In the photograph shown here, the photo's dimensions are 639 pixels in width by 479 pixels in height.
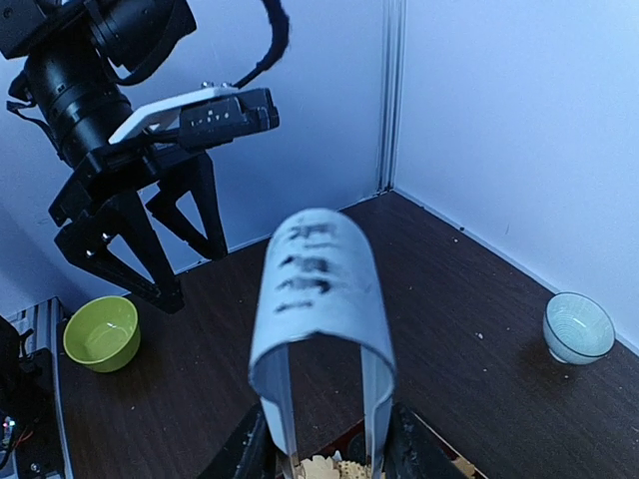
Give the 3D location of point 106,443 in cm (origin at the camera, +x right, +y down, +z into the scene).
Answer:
(-24.8, 23.4, 27.9)

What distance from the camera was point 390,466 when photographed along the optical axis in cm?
7.4

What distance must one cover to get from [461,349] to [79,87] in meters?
0.47

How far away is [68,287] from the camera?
464mm

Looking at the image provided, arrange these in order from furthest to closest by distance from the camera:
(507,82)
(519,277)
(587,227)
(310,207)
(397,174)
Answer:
1. (397,174)
2. (310,207)
3. (519,277)
4. (507,82)
5. (587,227)

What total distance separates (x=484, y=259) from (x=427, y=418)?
31.4 centimetres

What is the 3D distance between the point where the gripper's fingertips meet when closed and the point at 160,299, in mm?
136

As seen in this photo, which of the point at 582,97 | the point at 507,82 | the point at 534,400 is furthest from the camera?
the point at 507,82

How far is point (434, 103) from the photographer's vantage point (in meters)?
0.59

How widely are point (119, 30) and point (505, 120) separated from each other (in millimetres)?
536

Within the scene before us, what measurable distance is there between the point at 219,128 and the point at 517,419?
41.1cm

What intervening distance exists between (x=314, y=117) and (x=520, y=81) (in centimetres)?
36.4

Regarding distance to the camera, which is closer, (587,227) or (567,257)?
(587,227)

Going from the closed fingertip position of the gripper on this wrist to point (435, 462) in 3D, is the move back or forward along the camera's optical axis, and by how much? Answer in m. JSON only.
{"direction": "back", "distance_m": 0.033}

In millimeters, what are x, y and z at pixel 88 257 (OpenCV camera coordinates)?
(-139, 12, 166)

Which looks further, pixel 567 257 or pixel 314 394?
pixel 567 257

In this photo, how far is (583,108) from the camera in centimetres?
35.8

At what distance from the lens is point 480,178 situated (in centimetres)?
56.5

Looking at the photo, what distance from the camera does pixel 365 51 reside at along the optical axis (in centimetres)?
57.8

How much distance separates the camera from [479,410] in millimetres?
325

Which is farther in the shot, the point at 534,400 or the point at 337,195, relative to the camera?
the point at 337,195

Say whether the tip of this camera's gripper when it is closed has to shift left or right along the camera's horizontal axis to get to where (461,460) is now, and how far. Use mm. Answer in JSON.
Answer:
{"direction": "right", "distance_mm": 128}

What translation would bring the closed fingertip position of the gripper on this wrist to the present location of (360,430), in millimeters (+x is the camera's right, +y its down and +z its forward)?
(35, 141, 211)

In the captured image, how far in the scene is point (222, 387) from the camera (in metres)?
0.36

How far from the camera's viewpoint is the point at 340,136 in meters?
0.65

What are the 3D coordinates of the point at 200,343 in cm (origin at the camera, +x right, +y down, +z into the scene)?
(-16.2, 13.9, 40.7)

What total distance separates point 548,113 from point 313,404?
0.52 metres
